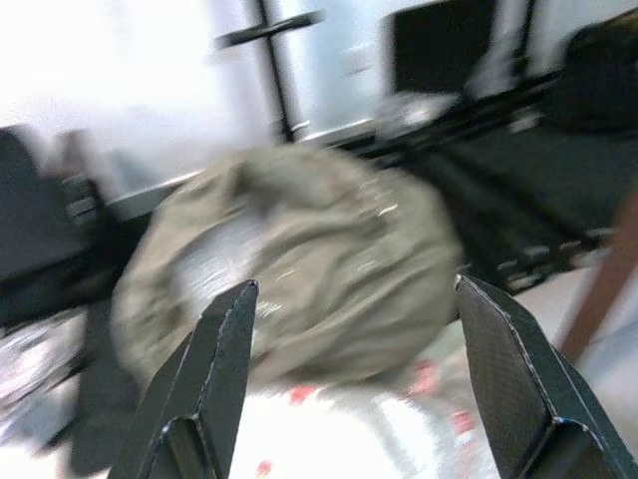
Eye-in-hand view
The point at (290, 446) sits 0.625 m from the camera.
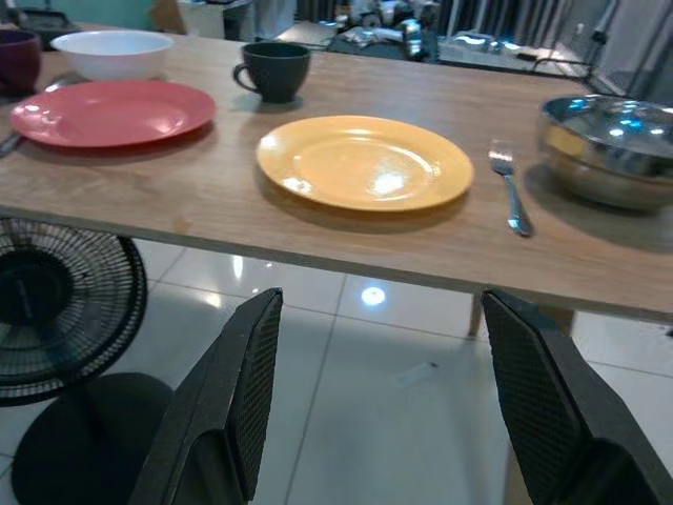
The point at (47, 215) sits 0.334 m from the camera.
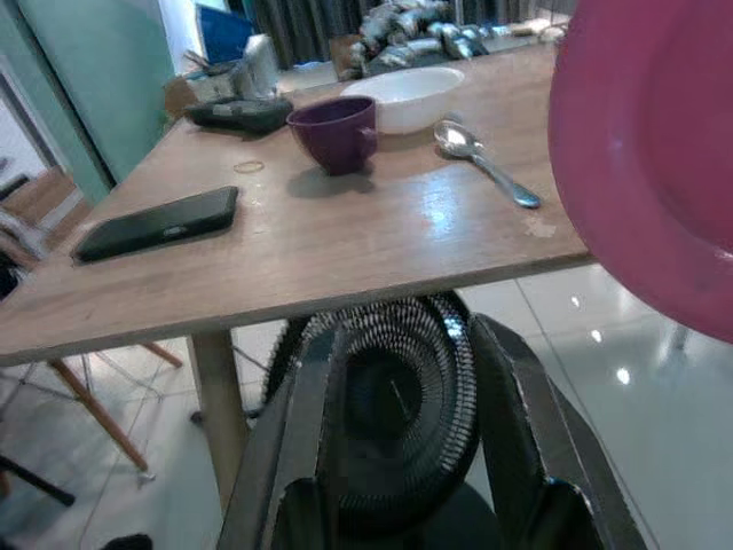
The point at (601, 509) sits 0.061 m from the camera.
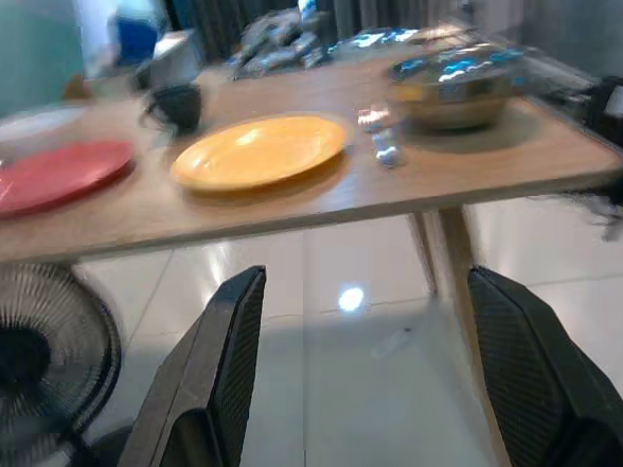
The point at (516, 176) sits 0.388 m from the camera.
